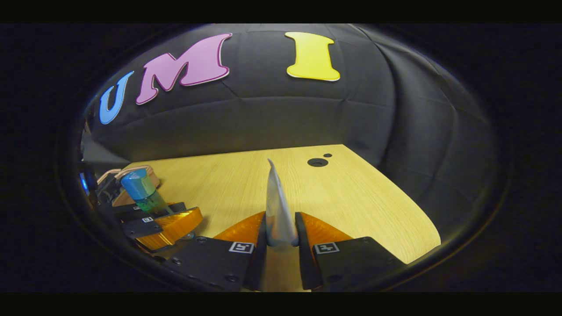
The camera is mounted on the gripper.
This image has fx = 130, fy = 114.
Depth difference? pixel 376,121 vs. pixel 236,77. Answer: About 14.1 cm further away.
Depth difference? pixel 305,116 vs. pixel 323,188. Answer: About 12.7 cm further away.
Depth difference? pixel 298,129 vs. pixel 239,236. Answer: About 32.9 cm further away.
